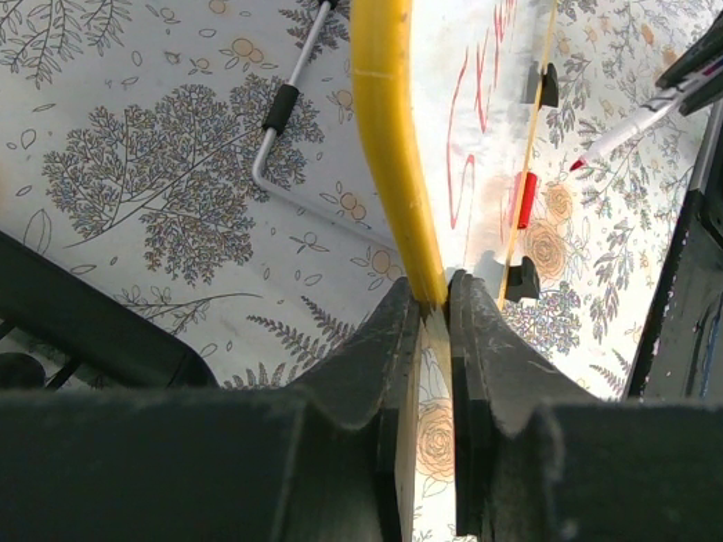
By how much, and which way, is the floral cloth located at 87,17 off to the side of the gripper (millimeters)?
160 mm to the left
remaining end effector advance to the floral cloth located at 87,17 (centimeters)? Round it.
about 16 cm
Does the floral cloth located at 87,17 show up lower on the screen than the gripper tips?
no
